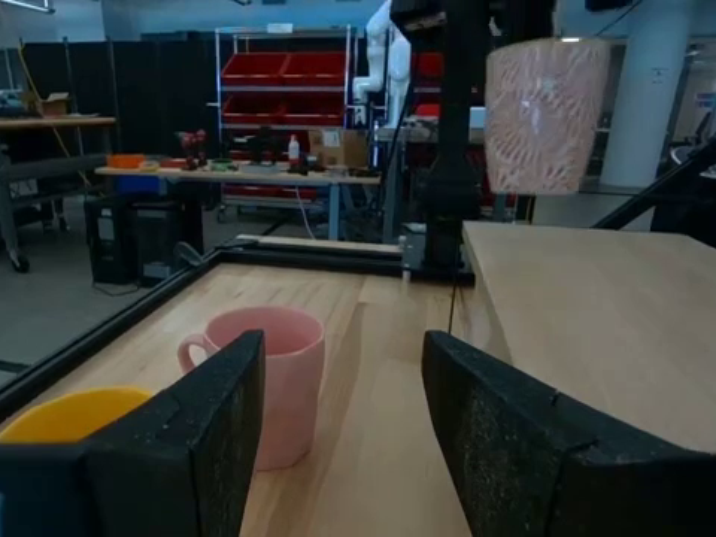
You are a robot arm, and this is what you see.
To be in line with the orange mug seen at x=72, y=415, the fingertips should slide 14.0 cm left.
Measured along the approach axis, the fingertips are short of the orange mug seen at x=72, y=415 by 12.5 cm.
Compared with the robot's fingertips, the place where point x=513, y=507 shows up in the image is lower.
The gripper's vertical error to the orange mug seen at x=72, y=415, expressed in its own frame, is 10.9 cm down.
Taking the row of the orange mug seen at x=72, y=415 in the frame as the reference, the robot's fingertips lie above it.
